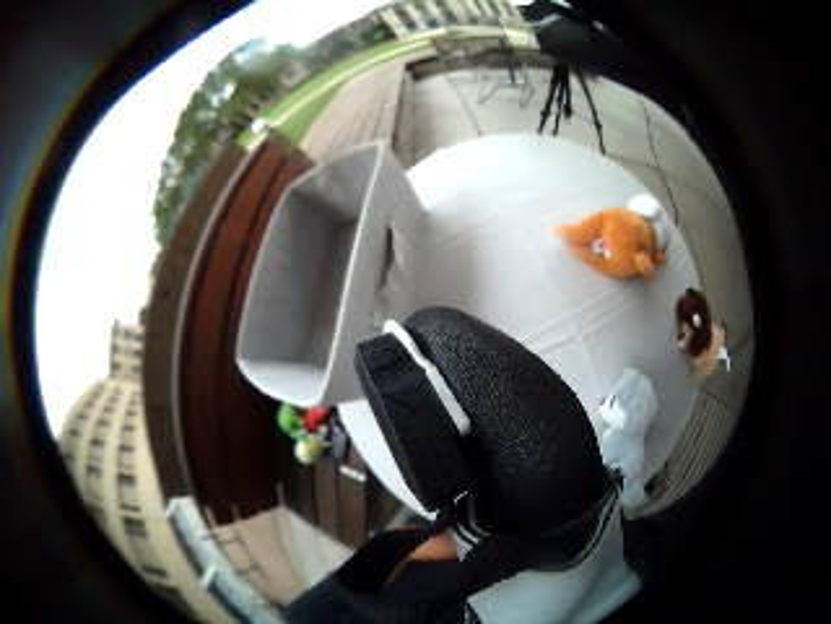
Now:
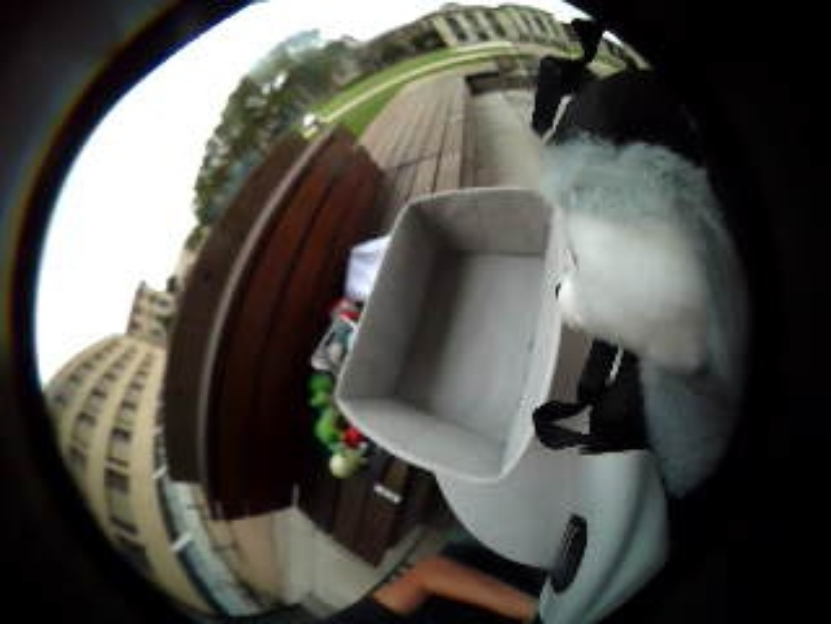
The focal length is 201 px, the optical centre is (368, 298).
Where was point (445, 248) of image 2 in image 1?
[345, 225]
